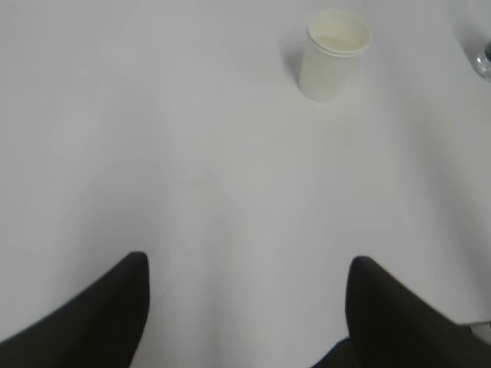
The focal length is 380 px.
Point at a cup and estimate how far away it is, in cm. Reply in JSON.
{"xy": [340, 36], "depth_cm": 43.9}
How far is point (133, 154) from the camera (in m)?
0.398
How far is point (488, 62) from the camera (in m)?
0.512
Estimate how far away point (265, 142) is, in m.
0.428
